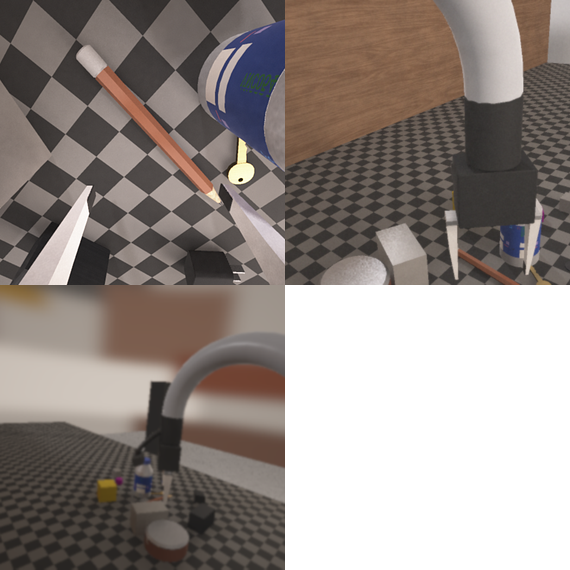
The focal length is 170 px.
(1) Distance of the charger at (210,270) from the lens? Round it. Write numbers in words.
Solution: fifteen centimetres
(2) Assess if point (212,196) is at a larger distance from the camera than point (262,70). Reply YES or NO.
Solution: YES
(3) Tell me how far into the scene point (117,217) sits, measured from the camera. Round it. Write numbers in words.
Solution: fifteen centimetres
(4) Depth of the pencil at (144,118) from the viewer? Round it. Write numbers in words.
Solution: eleven centimetres
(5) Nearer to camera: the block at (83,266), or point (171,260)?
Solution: the block at (83,266)
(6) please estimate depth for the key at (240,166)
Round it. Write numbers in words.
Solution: thirteen centimetres
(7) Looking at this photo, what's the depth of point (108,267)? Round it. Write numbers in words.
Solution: eighteen centimetres
